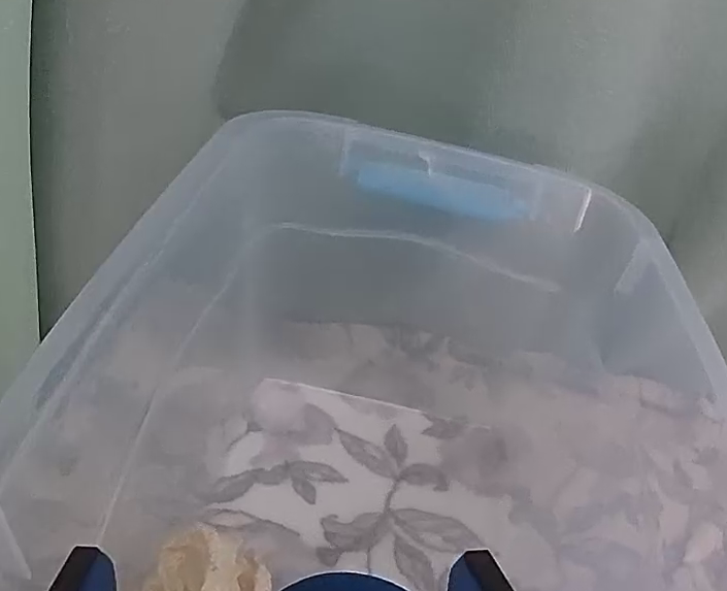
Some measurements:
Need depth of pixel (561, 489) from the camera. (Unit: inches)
I'd estimate 14.2 inches.

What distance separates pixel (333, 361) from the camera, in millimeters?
Estimated at 414 millimeters.

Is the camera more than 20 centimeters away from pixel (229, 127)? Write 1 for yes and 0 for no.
1

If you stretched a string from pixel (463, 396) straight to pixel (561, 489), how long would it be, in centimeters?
Approximately 9.1 centimeters.

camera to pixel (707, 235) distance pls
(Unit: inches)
It's roughly 13.6 inches from the lens.

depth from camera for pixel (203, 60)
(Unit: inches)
The camera is 11.8 inches from pixel (203, 60).

